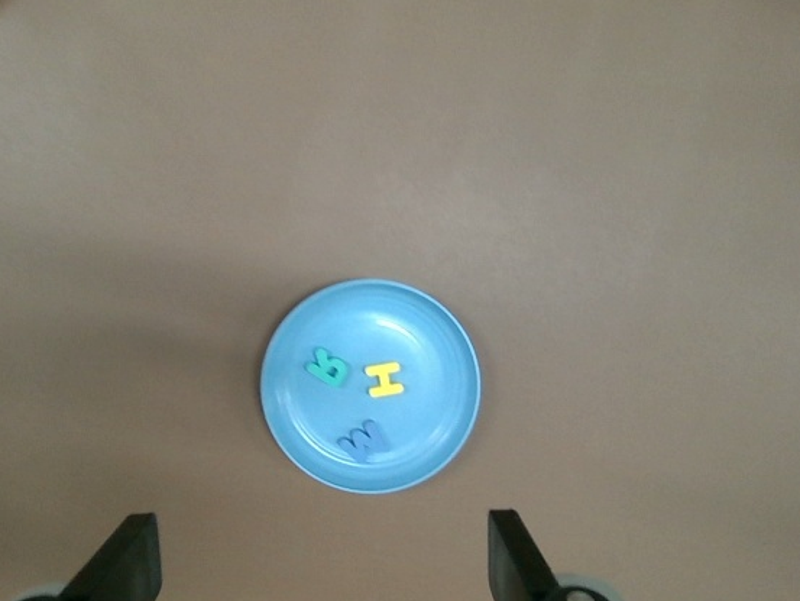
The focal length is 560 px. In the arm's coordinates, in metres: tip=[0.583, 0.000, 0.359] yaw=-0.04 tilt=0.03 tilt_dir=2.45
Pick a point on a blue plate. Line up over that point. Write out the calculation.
Blue plate: pixel (369, 367)
Spot straight below the gripper: (355, 341)
Gap right in the picture ~ 0.013 m
Gap up in the picture ~ -0.024 m
Picture right, in the arm's axes = (cos(yaw), sin(yaw)) = (cos(-0.04), sin(-0.04)) = (0.999, -0.040)
Picture up, in the arm's axes = (-sin(yaw), cos(yaw)) = (0.040, 0.999)
Move = gap right * picture right + gap up * picture up = 0.013 * (0.999, -0.040) + (-0.024) * (0.040, 0.999) = (0.012, -0.024) m
Target = tip + move = (0.583, 0.000) + (0.012, -0.024) = (0.595, -0.024) m
Length of the move = sqrt(0.012**2 + (-0.024)**2) = 0.027 m
Lined up already (within 0.02 m)? 0.027 >= 0.02, so no
